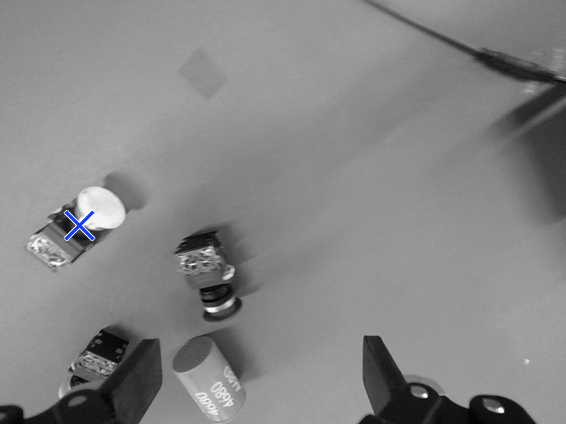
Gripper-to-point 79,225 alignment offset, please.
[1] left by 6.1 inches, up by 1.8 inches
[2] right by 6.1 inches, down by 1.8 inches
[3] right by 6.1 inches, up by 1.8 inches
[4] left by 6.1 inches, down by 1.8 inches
1
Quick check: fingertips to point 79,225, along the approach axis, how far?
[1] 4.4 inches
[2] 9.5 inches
1
